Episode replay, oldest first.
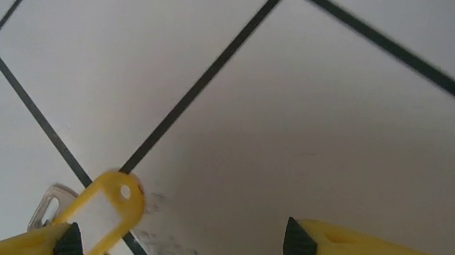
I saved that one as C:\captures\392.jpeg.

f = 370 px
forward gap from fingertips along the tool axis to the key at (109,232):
0.028 meters
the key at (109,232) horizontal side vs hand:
left
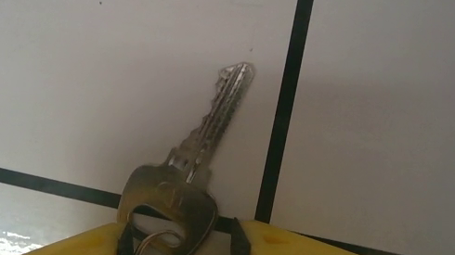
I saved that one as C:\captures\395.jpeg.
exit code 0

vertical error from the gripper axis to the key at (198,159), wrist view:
up by 0.018 meters
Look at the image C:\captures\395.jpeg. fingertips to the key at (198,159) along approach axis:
0.011 meters
